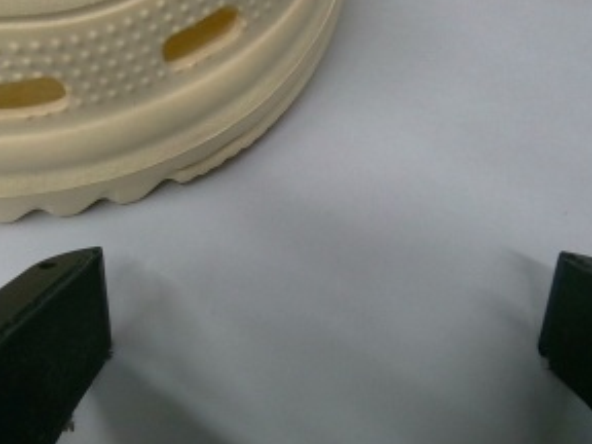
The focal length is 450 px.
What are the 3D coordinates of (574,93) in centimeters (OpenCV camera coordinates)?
(8.2, -3.8, 13.5)

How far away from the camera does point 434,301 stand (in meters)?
0.106

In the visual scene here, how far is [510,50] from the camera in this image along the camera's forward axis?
143mm

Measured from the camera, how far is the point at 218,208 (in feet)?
0.381

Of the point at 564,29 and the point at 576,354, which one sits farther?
the point at 564,29

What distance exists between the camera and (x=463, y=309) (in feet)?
0.347

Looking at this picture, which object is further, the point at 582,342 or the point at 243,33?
the point at 243,33

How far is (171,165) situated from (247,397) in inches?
2.24

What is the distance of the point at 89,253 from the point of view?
3.07 inches

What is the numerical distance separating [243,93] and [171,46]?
2.0cm

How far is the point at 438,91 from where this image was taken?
0.135m

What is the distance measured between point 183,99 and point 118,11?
22 mm

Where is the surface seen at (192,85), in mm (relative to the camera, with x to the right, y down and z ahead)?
(-23, -30, 99)

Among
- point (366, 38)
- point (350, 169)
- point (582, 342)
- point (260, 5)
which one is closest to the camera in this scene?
point (582, 342)

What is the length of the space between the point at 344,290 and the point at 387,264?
0.042 feet

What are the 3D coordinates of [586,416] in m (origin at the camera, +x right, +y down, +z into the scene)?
(0.062, 0.041, 0.096)

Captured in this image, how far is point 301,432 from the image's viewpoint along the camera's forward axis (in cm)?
9.3

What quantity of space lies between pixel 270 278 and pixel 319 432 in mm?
36

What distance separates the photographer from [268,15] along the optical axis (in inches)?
4.07

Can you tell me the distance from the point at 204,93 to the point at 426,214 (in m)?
0.063

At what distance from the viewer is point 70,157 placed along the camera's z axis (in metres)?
0.096

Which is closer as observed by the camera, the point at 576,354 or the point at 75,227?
the point at 576,354

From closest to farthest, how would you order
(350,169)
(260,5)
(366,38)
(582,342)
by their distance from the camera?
(582,342) → (260,5) → (350,169) → (366,38)
